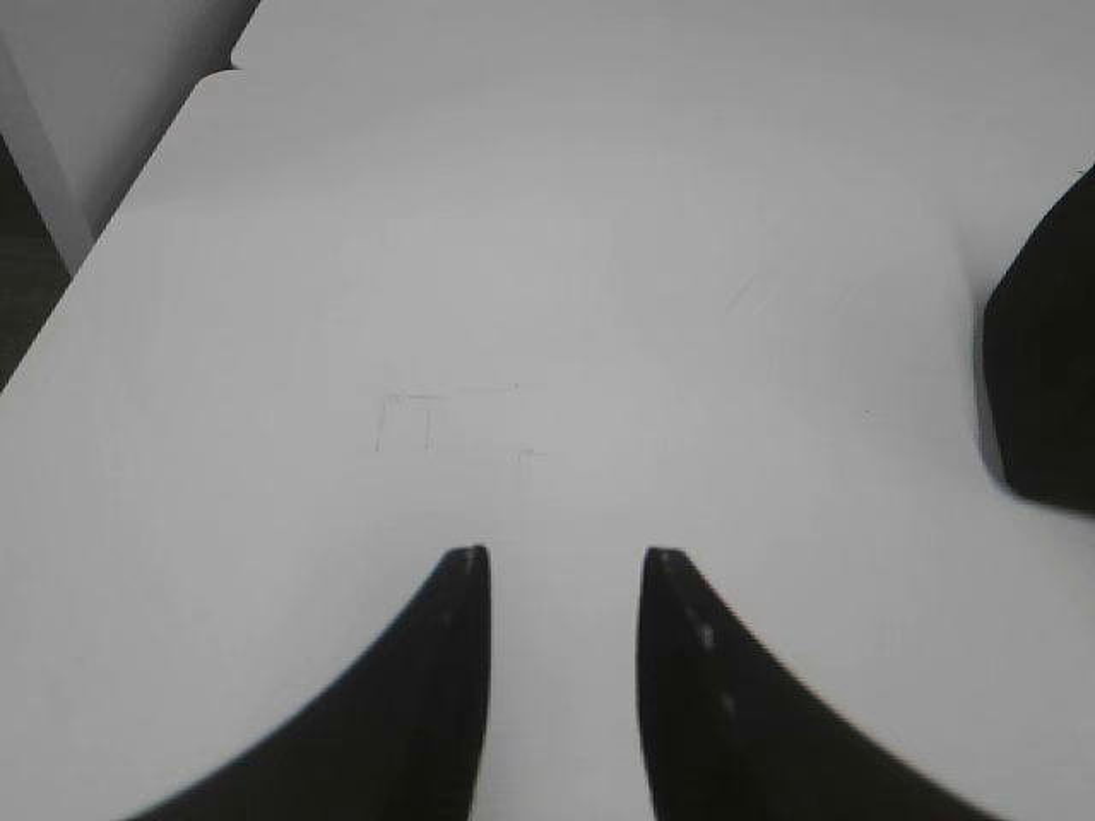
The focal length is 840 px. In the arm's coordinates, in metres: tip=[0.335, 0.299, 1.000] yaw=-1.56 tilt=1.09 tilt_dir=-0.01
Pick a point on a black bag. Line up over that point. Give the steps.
Black bag: at (1044, 378)
Going straight down, the gripper lands: below the picture
Gap right in the picture ≈ 0.225 m
Gap up in the picture ≈ 0.207 m
Picture right, in the arm's axes = (cos(yaw), sin(yaw)) = (cos(-1.56), sin(-1.56)) = (0.011, -1.000)
Picture up, in the arm's axes = (-sin(yaw), cos(yaw)) = (1.000, 0.011)
Move = gap right × picture right + gap up × picture up = 0.225 × (0.011, -1.000) + 0.207 × (1.000, 0.011) = (0.209, -0.223) m
Goal = tip + move = (0.335, 0.299) + (0.209, -0.223) = (0.544, 0.076) m
Distance to move = √(0.209² + (-0.223)²) = 0.306 m
Lined up already (within 0.02 m)? 0.306 ≥ 0.02, so no
